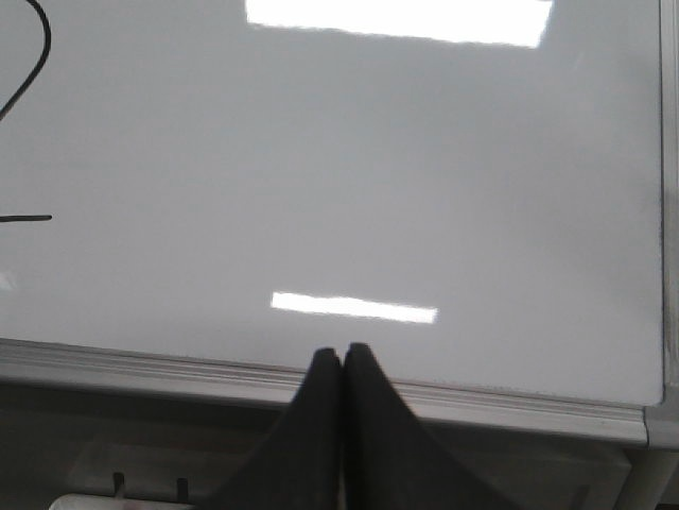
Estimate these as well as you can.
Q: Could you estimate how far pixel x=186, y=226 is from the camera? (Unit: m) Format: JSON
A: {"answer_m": 0.27}
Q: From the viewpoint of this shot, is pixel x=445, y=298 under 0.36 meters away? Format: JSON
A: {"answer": true}
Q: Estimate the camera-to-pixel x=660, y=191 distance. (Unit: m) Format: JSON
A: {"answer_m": 0.29}
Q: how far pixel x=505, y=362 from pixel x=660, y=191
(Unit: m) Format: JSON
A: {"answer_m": 0.13}
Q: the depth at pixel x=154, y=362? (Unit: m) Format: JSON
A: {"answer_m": 0.25}
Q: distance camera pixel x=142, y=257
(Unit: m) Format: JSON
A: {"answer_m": 0.26}
